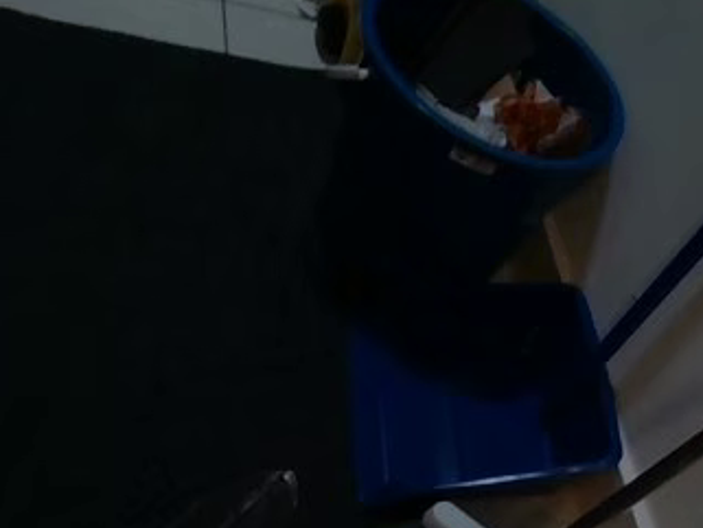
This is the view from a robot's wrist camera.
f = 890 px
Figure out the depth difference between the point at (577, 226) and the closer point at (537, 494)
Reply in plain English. Compared with the point at (537, 494), the point at (577, 226) is farther from the lens by 0.158 m.
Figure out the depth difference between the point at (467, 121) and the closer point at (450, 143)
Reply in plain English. Compared with the point at (450, 143), the point at (467, 121) is farther from the lens by 0.150 m.
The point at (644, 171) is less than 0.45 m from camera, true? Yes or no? no
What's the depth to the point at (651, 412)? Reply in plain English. The camera depth at the point at (651, 412) is 0.862 m.
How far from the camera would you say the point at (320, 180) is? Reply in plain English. The point at (320, 180) sits 0.970 m from the camera.
